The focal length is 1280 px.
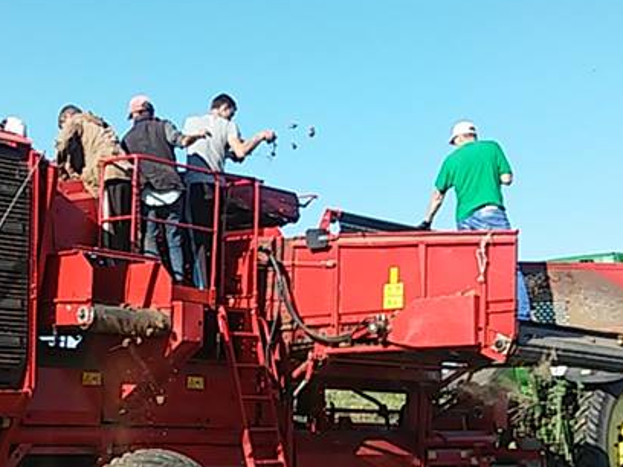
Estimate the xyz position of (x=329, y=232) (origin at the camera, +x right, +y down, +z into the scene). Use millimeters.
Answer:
(112, -2, 8569)

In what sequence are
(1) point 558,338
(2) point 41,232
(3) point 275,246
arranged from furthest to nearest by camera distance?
(1) point 558,338
(3) point 275,246
(2) point 41,232

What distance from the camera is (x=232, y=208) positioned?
8.70 meters

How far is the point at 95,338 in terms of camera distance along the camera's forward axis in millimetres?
7501

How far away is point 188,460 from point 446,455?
2.72 meters

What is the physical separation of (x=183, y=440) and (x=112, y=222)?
4.71 ft

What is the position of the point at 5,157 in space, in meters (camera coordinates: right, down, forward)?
(-1.64, -0.41, 6.80)

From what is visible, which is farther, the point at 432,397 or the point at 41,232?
the point at 432,397

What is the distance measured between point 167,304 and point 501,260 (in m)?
2.04

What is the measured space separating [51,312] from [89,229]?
759mm

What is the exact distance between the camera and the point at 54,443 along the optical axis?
7183 millimetres

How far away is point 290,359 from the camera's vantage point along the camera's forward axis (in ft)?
28.2

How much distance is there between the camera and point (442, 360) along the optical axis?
8.90m

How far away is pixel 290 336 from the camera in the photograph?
845 cm

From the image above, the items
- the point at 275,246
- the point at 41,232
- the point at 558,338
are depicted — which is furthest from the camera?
the point at 558,338

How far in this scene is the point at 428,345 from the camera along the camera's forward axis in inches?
312

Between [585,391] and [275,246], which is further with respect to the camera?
[585,391]

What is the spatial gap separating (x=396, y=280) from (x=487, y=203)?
1761 millimetres

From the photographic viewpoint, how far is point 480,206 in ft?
32.2

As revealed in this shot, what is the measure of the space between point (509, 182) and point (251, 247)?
2338mm

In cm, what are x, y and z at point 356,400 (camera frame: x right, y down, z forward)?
(38, 139, 1066)

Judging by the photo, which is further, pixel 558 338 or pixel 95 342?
pixel 558 338

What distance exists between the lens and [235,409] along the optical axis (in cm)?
824
